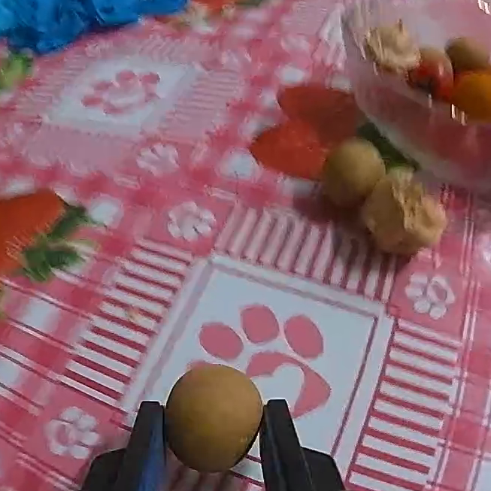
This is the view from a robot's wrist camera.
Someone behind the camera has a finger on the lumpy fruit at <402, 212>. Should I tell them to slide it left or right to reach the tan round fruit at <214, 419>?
left
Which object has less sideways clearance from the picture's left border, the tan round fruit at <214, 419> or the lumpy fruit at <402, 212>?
the tan round fruit
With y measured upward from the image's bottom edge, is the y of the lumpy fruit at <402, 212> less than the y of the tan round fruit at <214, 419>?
no
